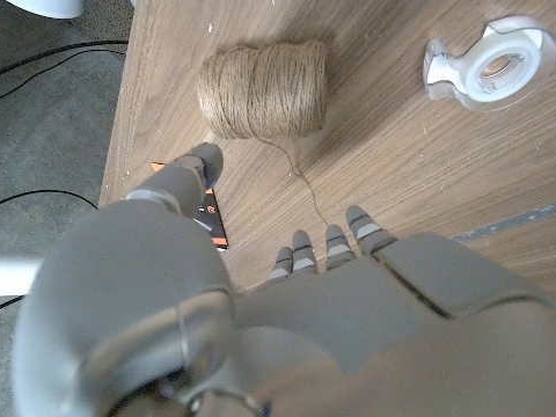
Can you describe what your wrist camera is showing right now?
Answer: My grey robotic hand is reaching over a wood-grain tabletop, with a spool of brown twine lying beyond the fingers and a loose end trailing towards them. A tape dispenser sits towards the upper right, and a dark item with orange edges is partly hidden behind my thumb. Off to the left there is a grey floor with some black cables.
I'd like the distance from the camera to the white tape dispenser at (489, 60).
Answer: That's 20.3 centimeters.
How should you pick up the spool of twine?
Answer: Grip it around its middle, keeping the loose end from snagging.
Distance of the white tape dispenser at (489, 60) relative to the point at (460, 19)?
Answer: Best guess: 3.6 centimeters.
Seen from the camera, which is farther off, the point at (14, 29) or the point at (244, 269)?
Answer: The point at (14, 29), I'd say.
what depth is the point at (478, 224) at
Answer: Somewhere near 35.8 centimeters.
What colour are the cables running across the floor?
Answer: Black
